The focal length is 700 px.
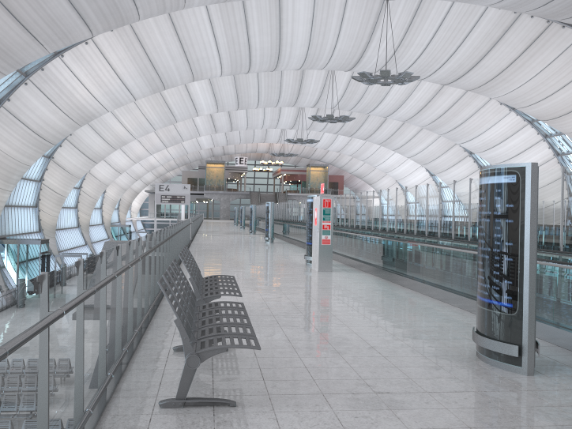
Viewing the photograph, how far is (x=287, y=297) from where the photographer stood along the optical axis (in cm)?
1158

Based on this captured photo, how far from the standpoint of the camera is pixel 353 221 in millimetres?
26391

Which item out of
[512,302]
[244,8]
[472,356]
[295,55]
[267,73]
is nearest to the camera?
[512,302]

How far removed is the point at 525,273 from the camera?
6.13 m

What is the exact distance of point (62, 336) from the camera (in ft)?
13.1

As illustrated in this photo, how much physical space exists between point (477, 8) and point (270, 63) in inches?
557

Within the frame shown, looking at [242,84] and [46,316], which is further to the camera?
[242,84]

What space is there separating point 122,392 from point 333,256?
636 inches

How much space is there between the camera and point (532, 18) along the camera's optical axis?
1667 inches

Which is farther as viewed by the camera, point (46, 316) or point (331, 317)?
point (331, 317)

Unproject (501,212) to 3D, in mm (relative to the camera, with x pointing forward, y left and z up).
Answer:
(6386, -1985, 22)

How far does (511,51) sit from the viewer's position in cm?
4507

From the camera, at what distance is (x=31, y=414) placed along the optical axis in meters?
3.31

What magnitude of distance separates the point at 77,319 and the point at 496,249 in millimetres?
3854

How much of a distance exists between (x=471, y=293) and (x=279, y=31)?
35.6 meters

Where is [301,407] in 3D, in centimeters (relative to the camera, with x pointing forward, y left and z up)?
(502, -11, -138)

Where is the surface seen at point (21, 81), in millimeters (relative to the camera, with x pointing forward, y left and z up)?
(40971, 15225, 7662)

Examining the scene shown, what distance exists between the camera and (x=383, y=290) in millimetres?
12901

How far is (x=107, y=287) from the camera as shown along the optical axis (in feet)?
18.9

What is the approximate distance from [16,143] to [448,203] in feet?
115

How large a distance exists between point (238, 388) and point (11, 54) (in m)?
26.5

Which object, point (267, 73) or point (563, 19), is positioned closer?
point (563, 19)

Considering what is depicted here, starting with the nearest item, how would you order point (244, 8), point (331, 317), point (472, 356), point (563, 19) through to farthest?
point (472, 356)
point (331, 317)
point (563, 19)
point (244, 8)
